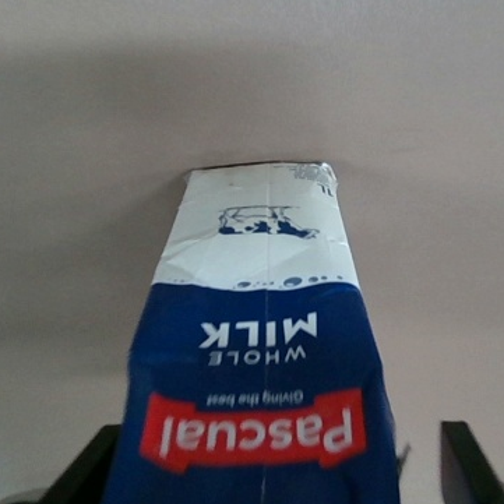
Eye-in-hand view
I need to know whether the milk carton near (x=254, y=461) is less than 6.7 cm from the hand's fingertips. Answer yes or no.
Yes.
